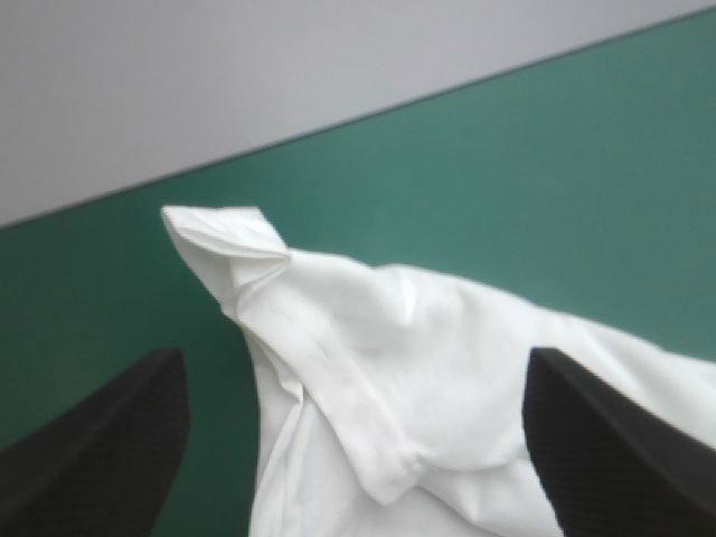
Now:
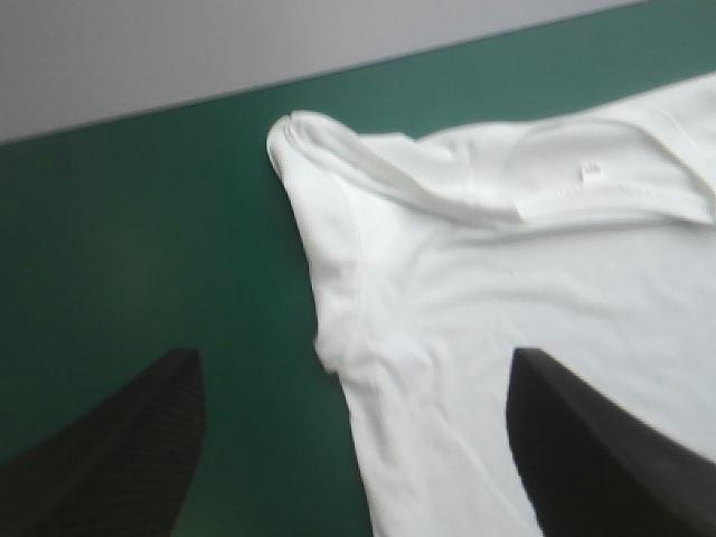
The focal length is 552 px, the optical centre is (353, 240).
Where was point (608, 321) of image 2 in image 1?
out of view
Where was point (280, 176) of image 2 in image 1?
hidden
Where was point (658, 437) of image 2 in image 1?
on the gripper
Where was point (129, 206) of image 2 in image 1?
out of view
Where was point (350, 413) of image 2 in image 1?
out of view
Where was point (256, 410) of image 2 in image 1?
out of view
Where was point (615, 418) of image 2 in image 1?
on the gripper
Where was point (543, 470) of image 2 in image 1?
on the gripper
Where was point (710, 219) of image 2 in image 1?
out of view
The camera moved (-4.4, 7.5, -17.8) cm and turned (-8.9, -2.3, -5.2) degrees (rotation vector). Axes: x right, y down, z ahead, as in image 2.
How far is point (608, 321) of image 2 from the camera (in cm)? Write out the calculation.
Match in image 1: out of view, so can't triangulate
Depth ≈ 38.2 cm
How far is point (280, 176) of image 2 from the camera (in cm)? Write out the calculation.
Match in image 1: hidden, so can't triangulate
Depth ≈ 44.1 cm
